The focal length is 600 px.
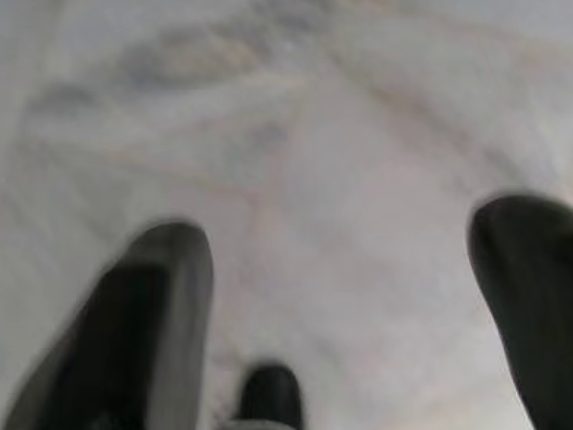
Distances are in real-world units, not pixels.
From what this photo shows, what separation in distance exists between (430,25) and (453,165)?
0.520 feet

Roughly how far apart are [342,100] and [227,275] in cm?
23.4

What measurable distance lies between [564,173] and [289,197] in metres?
0.298

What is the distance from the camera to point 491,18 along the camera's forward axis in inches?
25.97

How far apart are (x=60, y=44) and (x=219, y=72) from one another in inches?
8.73

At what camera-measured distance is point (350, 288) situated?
2.113 ft

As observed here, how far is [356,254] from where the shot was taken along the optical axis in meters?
0.648

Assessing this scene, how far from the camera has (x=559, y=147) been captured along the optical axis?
638 mm

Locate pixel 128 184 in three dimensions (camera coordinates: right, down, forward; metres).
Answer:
(-0.184, -0.034, 0.690)

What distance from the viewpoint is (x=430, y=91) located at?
2.165 feet

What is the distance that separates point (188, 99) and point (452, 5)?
31.4 centimetres

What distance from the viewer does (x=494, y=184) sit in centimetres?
64.1

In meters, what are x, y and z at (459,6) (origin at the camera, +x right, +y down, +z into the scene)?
(0.191, -0.229, 0.665)

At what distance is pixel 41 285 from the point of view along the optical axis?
68.8 cm

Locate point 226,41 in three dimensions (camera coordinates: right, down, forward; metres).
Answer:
(-0.070, -0.199, 0.697)

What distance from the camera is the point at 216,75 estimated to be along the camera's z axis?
27.29 inches

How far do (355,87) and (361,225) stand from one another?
0.509 feet

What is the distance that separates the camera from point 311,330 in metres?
0.643
